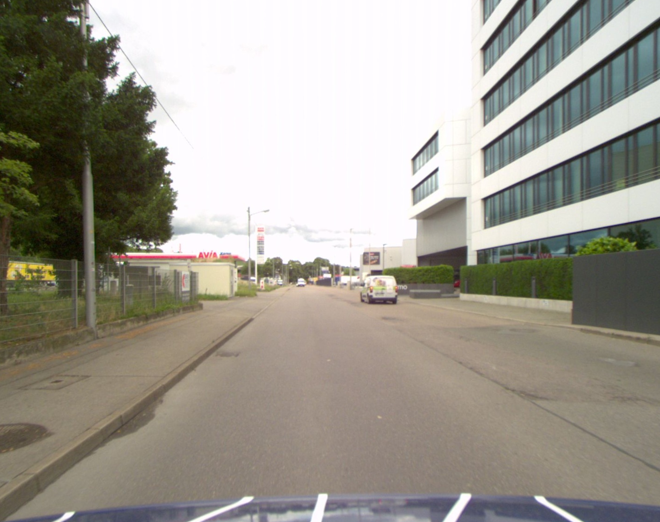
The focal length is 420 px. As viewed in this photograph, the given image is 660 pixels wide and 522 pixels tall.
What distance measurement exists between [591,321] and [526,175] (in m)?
15.4

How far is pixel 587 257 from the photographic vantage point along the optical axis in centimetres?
1162

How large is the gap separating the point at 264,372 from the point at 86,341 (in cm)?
420

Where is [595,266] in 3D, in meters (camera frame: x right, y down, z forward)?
(6.95, 0.16, 11.16)

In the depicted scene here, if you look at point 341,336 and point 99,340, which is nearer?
point 99,340

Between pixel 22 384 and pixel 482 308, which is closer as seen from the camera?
pixel 22 384

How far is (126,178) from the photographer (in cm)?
1029

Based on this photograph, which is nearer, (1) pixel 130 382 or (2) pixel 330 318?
(1) pixel 130 382

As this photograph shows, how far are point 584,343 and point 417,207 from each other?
3836 cm

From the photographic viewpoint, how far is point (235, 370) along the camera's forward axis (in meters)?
7.95

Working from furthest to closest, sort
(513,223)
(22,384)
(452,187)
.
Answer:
(452,187) → (513,223) → (22,384)

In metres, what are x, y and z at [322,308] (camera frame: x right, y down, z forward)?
(-0.41, 2.70, 23.61)

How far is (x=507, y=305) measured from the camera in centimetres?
2180

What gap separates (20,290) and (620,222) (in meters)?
19.8

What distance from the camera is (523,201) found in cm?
2505

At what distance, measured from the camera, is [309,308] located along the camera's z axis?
77.1 ft

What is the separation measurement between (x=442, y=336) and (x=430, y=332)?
97 centimetres

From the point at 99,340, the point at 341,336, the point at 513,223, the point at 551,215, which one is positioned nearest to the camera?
the point at 99,340

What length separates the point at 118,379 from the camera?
6.68 m

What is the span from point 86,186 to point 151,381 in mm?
7046

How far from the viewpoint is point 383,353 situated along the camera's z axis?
29.7ft

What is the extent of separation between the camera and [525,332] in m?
11.7

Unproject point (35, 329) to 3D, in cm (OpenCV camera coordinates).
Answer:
(-621, 145, 875)
